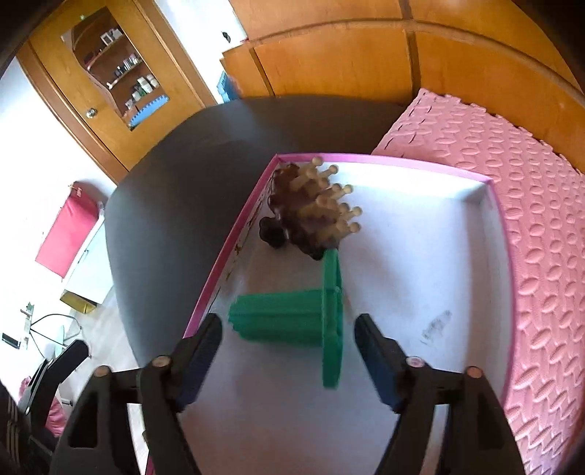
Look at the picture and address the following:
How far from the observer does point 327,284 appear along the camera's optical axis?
0.344ft

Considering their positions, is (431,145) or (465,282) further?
(431,145)

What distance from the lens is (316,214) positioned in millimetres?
120

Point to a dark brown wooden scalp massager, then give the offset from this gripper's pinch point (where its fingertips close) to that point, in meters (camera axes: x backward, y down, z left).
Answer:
(311, 208), offset (0.011, -0.061, -0.011)

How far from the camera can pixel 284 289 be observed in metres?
0.15

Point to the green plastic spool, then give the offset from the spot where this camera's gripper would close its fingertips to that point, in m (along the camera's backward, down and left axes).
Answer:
(288, 322), offset (0.024, -0.004, 0.001)

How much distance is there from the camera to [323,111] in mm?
343

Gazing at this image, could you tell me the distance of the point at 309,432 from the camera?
101mm

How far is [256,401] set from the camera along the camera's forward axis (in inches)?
4.69

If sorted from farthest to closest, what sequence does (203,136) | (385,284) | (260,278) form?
1. (203,136)
2. (260,278)
3. (385,284)

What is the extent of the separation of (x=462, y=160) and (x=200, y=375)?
27.3cm

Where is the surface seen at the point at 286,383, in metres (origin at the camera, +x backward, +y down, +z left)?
(-0.121, 0.078, 0.001)

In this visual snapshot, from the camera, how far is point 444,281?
11.9cm

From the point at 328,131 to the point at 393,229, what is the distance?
22.1 centimetres

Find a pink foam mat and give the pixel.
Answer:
(540, 227)

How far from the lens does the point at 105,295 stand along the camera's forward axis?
1.24 m

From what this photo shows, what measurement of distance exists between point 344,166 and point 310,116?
0.25 meters

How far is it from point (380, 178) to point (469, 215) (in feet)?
0.26

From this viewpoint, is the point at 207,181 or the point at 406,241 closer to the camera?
the point at 406,241

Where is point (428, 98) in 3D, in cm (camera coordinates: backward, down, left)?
(-23.0, -23.9, -21.4)

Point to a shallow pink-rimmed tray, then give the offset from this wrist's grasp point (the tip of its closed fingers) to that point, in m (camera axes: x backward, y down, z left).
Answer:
(234, 249), offset (-0.027, -0.041, 0.039)
